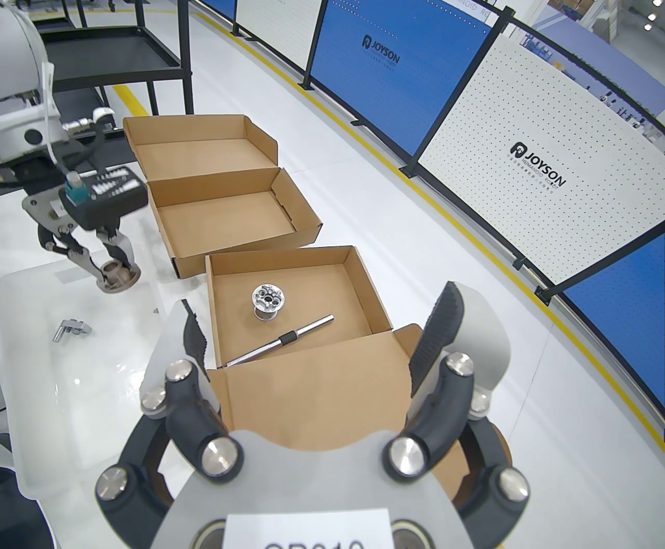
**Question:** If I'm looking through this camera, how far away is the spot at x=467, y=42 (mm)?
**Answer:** approximately 1417 millimeters

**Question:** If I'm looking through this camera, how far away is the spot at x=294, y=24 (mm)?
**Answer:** approximately 2081 millimeters

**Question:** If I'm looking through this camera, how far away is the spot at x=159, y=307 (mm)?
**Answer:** approximately 434 millimeters

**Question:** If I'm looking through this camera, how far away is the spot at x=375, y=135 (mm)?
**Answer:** approximately 2007 millimeters

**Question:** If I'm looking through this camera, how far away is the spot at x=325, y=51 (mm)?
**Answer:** approximately 2000 millimeters

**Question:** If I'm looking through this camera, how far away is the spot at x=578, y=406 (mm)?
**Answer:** approximately 1202 millimeters

